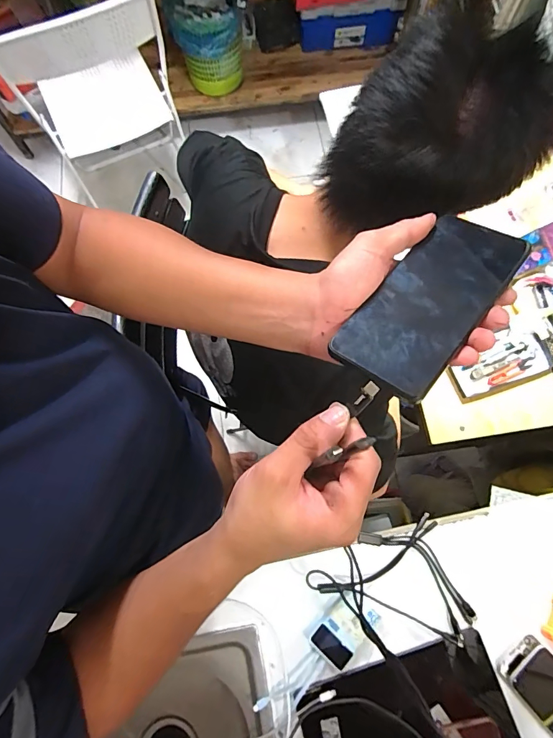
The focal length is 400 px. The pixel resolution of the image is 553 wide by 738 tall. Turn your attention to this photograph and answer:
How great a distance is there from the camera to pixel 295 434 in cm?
26.1

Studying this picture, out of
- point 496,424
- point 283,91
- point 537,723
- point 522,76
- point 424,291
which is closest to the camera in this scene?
point 424,291

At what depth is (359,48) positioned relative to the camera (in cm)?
173.6

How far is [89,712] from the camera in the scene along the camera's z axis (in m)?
0.307

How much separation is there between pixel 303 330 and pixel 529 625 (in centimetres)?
58.9

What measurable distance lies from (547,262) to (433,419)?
0.377 m

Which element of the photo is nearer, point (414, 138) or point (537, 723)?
point (414, 138)

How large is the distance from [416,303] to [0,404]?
28.3 centimetres

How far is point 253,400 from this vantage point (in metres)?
0.658

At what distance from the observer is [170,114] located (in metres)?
1.345

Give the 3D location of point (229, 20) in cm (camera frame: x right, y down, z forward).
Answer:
(-16.5, -121.1, 140.6)

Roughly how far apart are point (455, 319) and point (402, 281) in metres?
0.049

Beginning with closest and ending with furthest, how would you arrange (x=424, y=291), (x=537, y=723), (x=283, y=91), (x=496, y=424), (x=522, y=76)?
(x=424, y=291) < (x=522, y=76) < (x=537, y=723) < (x=496, y=424) < (x=283, y=91)

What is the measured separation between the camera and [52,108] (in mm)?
1328

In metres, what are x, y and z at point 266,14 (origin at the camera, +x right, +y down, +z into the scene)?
(-0.042, -1.485, 1.690)

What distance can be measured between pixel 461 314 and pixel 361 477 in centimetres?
13.1

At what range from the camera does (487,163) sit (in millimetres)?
374

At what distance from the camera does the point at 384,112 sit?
0.383 m

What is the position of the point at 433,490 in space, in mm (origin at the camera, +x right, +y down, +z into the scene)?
(465, 360, 1168)

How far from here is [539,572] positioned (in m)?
0.589

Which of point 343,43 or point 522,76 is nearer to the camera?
point 522,76

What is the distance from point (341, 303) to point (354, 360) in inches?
1.76

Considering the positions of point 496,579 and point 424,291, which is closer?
point 424,291
